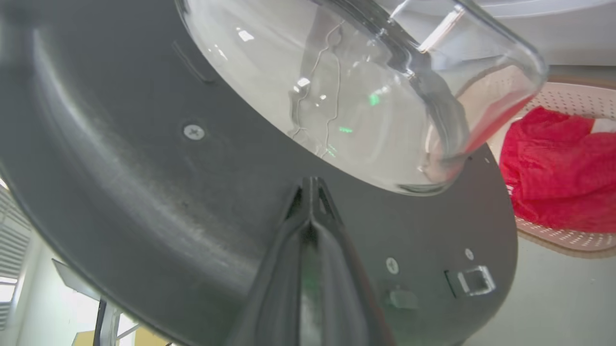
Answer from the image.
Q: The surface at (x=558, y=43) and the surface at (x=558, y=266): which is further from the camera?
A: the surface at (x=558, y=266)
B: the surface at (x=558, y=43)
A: A
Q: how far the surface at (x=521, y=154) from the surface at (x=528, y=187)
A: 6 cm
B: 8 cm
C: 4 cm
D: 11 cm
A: A
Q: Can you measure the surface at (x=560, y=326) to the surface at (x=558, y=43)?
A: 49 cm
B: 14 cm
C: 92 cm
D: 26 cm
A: A
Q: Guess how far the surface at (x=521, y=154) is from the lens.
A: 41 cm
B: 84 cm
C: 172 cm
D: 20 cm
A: A
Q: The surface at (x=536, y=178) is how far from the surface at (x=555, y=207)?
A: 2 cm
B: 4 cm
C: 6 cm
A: C
